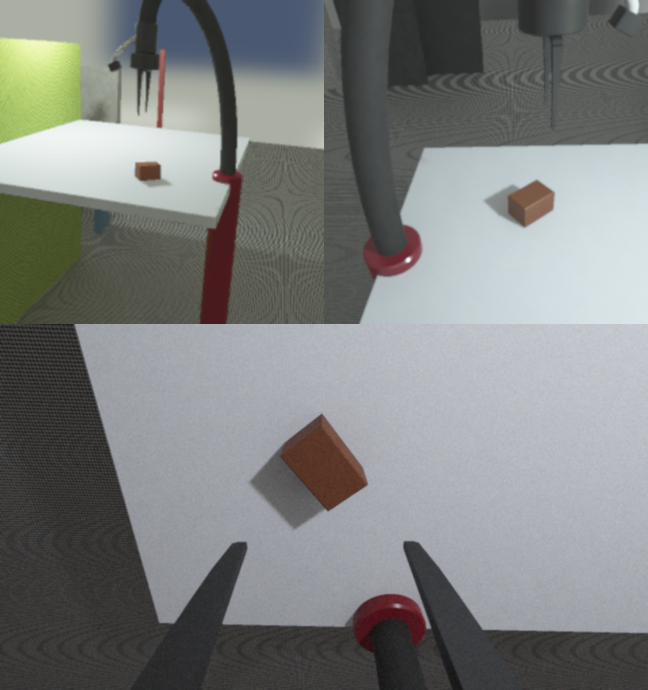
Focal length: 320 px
**Need to know how much deeper the surface at (93, 414) is than the surface at (605, 558). I need it in cm.**
69.0 cm

**Of the surface at (585, 550) and the block near (324, 463), which has the smaller depth?**
The block near (324, 463)

**What's the front-to-back distance from the surface at (464, 457) to the surface at (631, 550), relative to the camera, in cm?**
5.3 cm

**Say the depth of the surface at (498, 369). I need it in cm.**
27.7 cm

**The surface at (330, 646) — depth, in cm?**
159.0 cm

